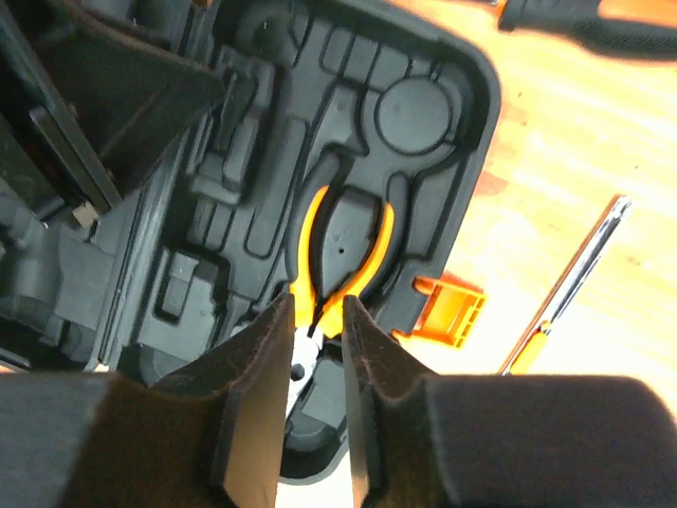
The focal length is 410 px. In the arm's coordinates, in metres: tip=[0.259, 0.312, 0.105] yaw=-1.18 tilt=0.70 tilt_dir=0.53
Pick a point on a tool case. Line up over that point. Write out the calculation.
Tool case: pixel (353, 97)
Where the gripper would land: (338, 266)
Offset right in the picture: about 0.006 m
Offset up in the picture: about 0.084 m
Picture right, in the arm's axes = (cos(yaw), sin(yaw)) = (cos(-1.18), sin(-1.18)) = (0.381, -0.925)
Picture up, in the arm's axes = (-sin(yaw), cos(yaw)) = (0.925, 0.381)
Move = offset right * picture right + offset up * picture up = 0.006 * (0.381, -0.925) + 0.084 * (0.925, 0.381) = (0.080, 0.026) m
New position = tip + move = (0.259, 0.312) + (0.080, 0.026) = (0.339, 0.338) m
Distance to move = sqrt(0.080^2 + 0.026^2) = 0.084 m
Lined up before the move (within 0.02 m)? 0.084 >= 0.02, so no
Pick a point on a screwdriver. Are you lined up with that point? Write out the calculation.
Screwdriver: pixel (626, 29)
Where the gripper would land: (338, 266)
Offset right in the picture: about 0.129 m
Offset up in the picture: about 0.111 m
Picture right, in the arm's axes = (cos(yaw), sin(yaw)) = (cos(-1.18), sin(-1.18)) = (0.381, -0.925)
Picture up, in the arm's axes = (-sin(yaw), cos(yaw)) = (0.925, 0.381)
Move = offset right * picture right + offset up * picture up = 0.129 * (0.381, -0.925) + 0.111 * (0.925, 0.381) = (0.152, -0.077) m
New position = tip + move = (0.259, 0.312) + (0.152, -0.077) = (0.411, 0.235) m
Distance to move = sqrt(0.152^2 + (-0.077)^2) = 0.170 m
Lined up (within 0.02 m)? 0.170 >= 0.02, so no
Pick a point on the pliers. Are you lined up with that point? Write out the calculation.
Pliers: pixel (318, 320)
Where the gripper would land: (338, 266)
Offset right in the picture: about -0.011 m
Offset up in the picture: about -0.029 m
Picture right, in the arm's axes = (cos(yaw), sin(yaw)) = (cos(-1.18), sin(-1.18)) = (0.381, -0.925)
Picture up, in the arm's axes = (-sin(yaw), cos(yaw)) = (0.925, 0.381)
Move = offset right * picture right + offset up * picture up = -0.011 * (0.381, -0.925) + (-0.029) * (0.925, 0.381) = (-0.031, -0.001) m
New position = tip + move = (0.259, 0.312) + (-0.031, -0.001) = (0.228, 0.311) m
Distance to move = sqrt((-0.031)^2 + (-0.001)^2) = 0.031 m
Lined up (within 0.02 m)? 0.031 >= 0.02, so no
